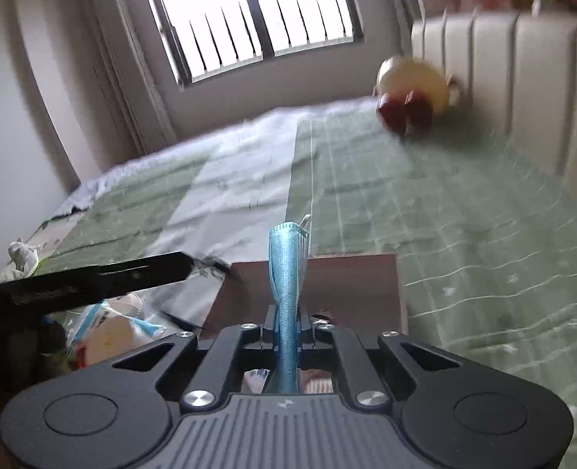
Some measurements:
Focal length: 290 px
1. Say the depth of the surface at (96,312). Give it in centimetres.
33.4 centimeters.
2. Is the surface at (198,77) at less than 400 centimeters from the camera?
Yes.
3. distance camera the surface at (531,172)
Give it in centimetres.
40.9 centimeters.
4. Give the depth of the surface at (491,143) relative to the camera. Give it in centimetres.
53.9 centimeters.
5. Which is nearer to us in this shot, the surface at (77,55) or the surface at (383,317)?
The surface at (383,317).
